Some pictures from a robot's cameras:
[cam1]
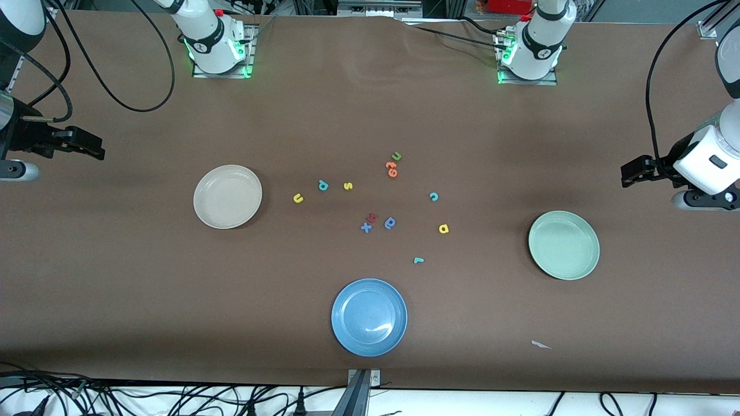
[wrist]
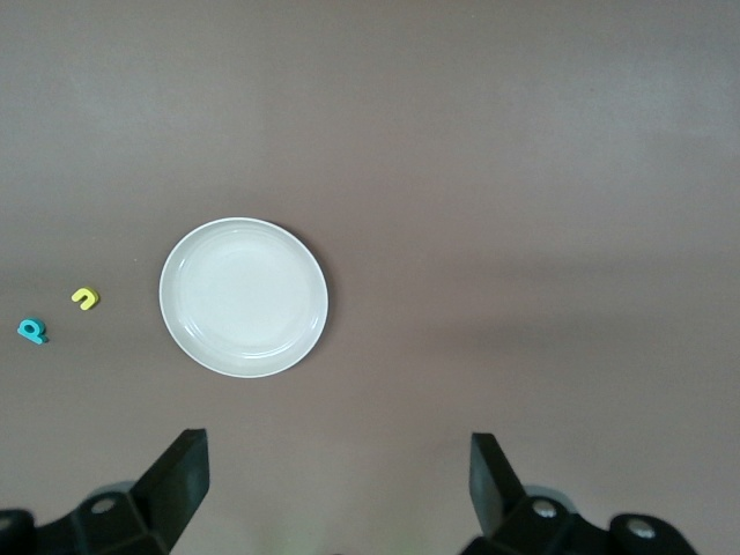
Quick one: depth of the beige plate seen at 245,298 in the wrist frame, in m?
Approximately 0.551 meters.
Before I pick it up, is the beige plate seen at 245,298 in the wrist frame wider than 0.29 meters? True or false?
False.
